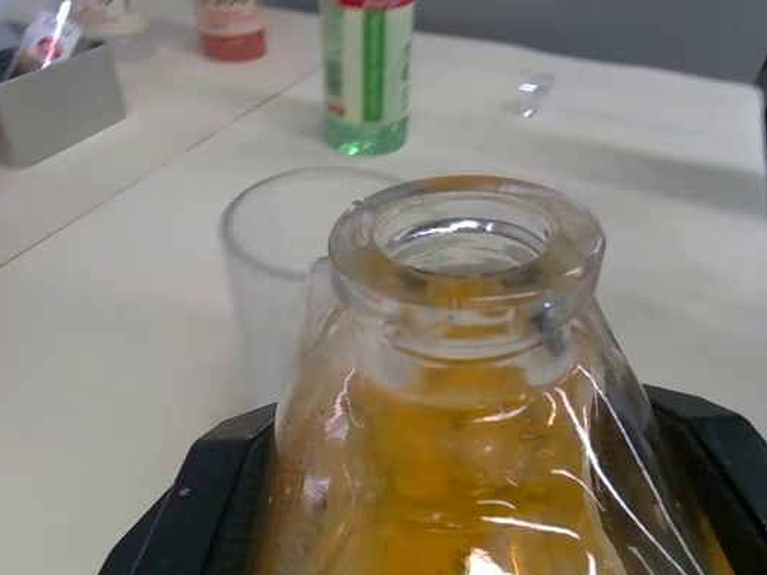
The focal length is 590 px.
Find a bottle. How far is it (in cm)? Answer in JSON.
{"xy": [367, 33], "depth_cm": 36.8}
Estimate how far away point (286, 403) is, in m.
0.083
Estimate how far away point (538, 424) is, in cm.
7.4
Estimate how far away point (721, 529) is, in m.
0.066
